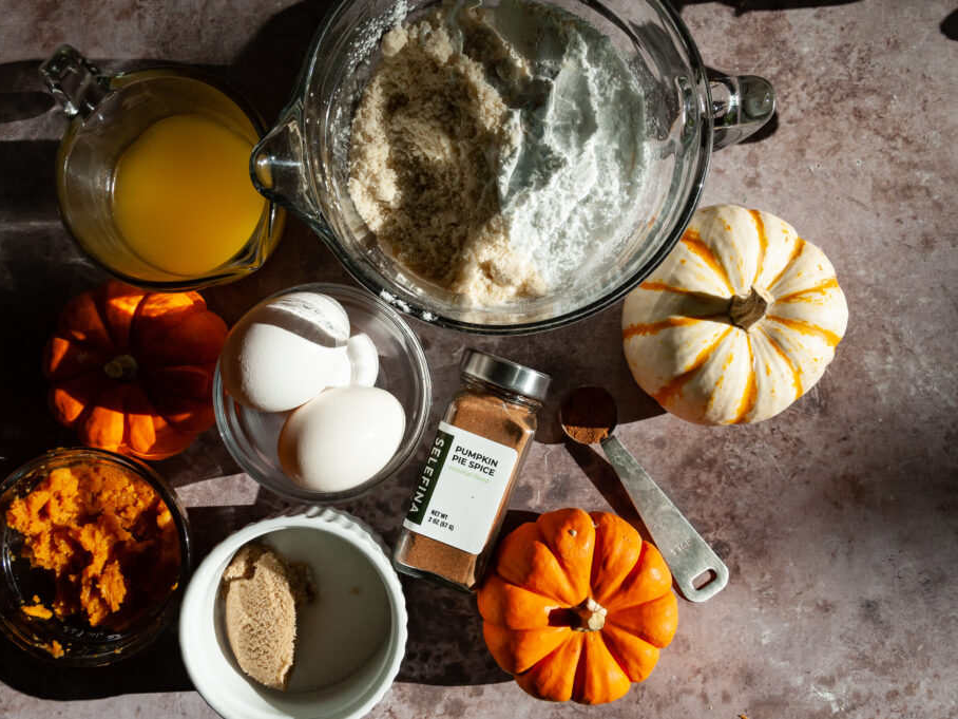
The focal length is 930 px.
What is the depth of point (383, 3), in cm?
38.5
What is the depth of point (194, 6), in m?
0.451
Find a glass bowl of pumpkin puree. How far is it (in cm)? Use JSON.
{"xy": [82, 555], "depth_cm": 42.1}
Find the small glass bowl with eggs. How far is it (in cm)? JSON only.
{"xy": [322, 394], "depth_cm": 39.4}
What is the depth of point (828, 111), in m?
0.449
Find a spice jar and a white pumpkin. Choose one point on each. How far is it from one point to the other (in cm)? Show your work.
Spice jar: pixel (471, 473), depth ~ 40.9 cm
White pumpkin: pixel (733, 319), depth ~ 40.5 cm
Offset in the image plane ~ 13.3 cm
Depth offset = 40.9 - 40.5 = 0.4 cm
Straight-line distance = sqrt(offset in the image plane**2 + depth offset**2) = sqrt(13.3**2 + 0.4**2) = 13.3 cm
